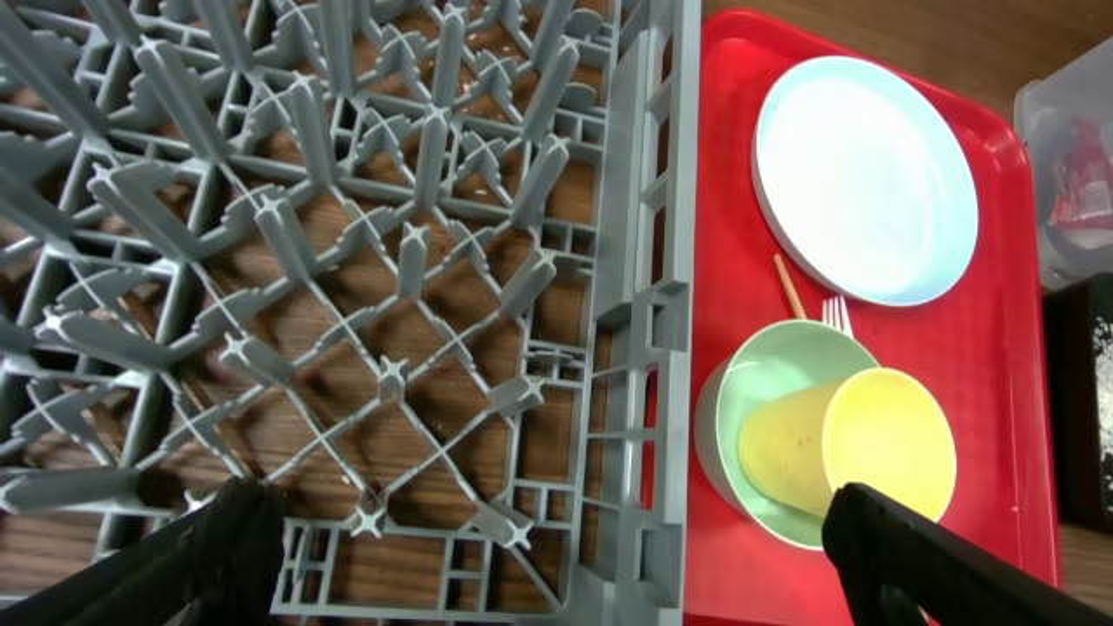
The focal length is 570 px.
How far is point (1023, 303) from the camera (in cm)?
41.2
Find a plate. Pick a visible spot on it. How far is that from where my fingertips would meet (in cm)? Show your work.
Where the fingertips would meet: at (551, 514), depth: about 9.5 cm
Plate: at (863, 181), depth: about 40.1 cm
Ahead = object depth - fingertip depth = 40.1 - 9.5 = 30.6 cm
Right of the fingertips: about 22.0 cm
Down from the fingertips: about -12.9 cm
Total distance = sqrt(ahead^2 + right^2 + down^2) = sqrt(30.6^2 + 22.0^2 + (-12.9)^2) = 39.8 cm
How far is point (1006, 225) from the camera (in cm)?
43.6
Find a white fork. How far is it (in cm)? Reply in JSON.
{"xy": [832, 310], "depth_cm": 36.7}
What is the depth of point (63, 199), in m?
0.253
